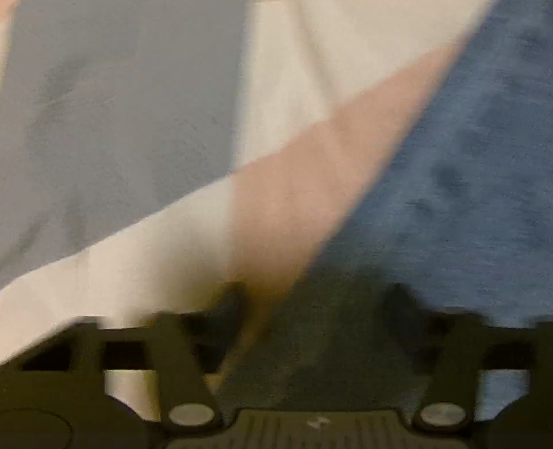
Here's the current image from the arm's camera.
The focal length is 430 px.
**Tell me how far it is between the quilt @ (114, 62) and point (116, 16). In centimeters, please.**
I get 2.1 centimetres.

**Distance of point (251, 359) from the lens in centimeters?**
Point (251, 359) sits about 14.3 centimetres away.

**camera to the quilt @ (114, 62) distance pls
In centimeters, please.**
Roughly 14.8 centimetres from the viewpoint.

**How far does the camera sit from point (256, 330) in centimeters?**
14.3 centimetres from the camera.

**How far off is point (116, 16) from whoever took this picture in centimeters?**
Close to 14.8 centimetres.

